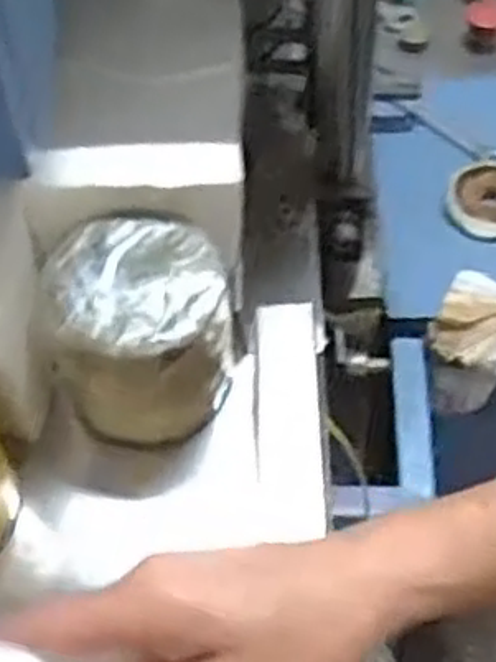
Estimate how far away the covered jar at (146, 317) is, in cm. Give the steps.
Endpoints: (134, 215), (134, 446)
Real span ≈ 12.6 cm
Span in pixels = 446 - 215 = 231 px
Focal length ≈ 1040 px
Distance = focal length × real span / span in pixels = 1040 × 12.6 / 231 = 56.7 cm
